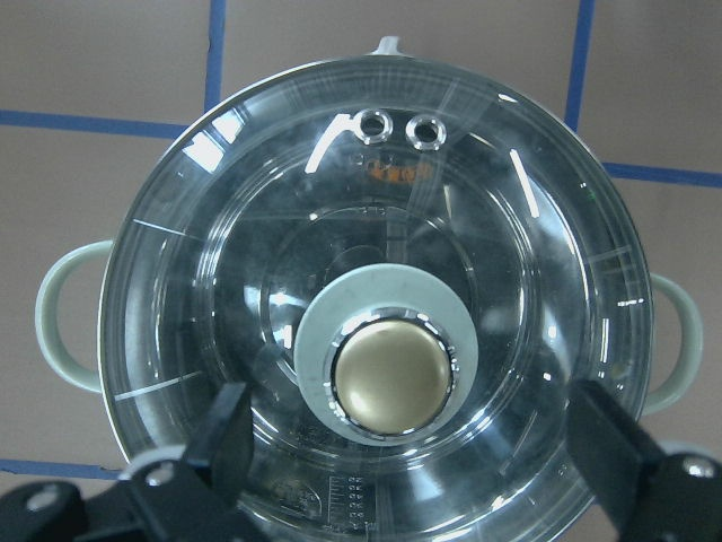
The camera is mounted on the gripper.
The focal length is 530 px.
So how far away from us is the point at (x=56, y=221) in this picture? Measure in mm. 346 millimeters.
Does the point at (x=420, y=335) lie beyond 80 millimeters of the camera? Yes.
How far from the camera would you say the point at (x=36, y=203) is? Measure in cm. 34.5 centimeters.
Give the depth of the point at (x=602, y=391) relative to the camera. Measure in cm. 13.5 centimeters.
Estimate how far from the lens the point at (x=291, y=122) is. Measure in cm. 22.5 centimeters.
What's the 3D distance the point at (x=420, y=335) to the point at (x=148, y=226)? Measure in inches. 5.0 inches.
